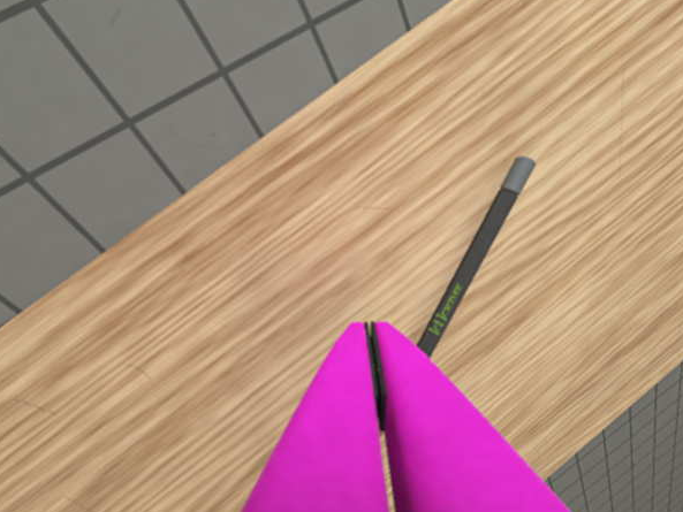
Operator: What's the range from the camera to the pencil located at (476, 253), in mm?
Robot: 128 millimeters
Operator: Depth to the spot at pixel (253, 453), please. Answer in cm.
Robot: 13.5 centimeters
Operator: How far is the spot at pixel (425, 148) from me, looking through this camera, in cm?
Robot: 11.1 centimeters
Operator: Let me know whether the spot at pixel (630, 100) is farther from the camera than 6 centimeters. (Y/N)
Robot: Y
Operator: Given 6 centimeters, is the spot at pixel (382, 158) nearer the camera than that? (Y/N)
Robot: N
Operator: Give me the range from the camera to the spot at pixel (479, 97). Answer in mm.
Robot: 111 millimeters
